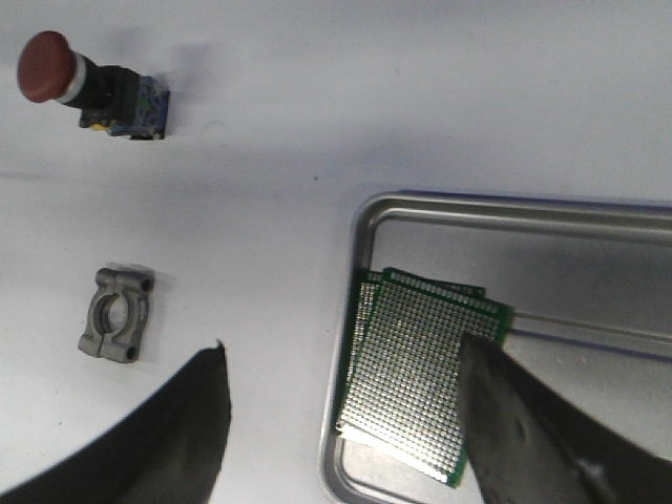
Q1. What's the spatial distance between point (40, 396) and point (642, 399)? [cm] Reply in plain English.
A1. Around 34.0 cm, point to point.

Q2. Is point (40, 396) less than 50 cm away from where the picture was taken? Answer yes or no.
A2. yes

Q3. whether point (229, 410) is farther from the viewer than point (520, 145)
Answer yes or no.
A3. no

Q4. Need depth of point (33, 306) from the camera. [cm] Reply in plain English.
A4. Roughly 35.5 cm from the viewpoint.

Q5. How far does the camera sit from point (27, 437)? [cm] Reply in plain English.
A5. Depth: 33.8 cm.

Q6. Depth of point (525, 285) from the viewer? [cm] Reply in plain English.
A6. The depth is 21.9 cm.

